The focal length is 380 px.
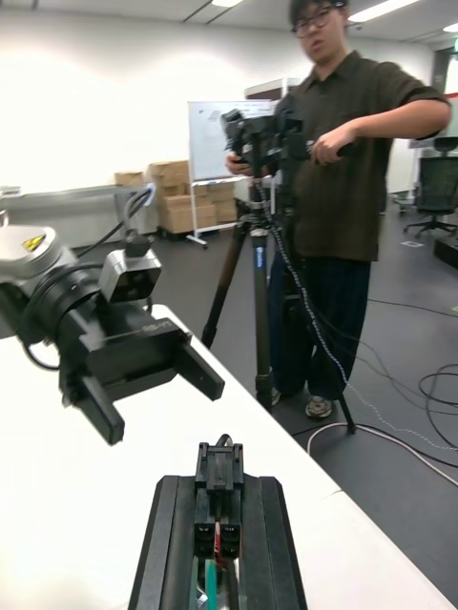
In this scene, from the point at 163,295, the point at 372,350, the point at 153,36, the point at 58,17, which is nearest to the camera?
the point at 372,350

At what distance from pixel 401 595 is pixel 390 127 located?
1.056 m

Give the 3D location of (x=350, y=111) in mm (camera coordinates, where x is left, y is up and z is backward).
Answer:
(-409, 627, -1198)

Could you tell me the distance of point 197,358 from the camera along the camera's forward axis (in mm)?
341

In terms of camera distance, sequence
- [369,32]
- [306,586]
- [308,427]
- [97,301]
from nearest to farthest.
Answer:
[97,301]
[306,586]
[308,427]
[369,32]

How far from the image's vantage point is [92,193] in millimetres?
4768

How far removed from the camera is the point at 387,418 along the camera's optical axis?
183.2 cm

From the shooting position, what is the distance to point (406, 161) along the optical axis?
5678mm

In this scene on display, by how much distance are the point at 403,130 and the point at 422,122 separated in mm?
48

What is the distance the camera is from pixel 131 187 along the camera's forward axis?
493.2cm

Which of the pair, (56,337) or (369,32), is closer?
(56,337)

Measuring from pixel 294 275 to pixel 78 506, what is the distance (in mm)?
706

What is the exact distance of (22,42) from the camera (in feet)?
13.406

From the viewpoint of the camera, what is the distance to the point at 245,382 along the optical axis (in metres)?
2.176

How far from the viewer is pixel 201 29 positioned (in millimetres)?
4931

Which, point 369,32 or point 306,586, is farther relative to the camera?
point 369,32

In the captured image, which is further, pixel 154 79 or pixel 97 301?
pixel 154 79

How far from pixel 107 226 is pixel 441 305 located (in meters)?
4.147

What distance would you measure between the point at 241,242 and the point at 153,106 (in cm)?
450.0

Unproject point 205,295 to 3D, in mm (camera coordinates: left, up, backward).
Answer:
(165, 92, -3429)

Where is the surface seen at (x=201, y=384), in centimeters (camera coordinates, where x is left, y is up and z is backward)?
(2.0, -7.0, -33.6)

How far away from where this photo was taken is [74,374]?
290 millimetres

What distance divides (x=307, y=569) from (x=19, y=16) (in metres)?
5.477
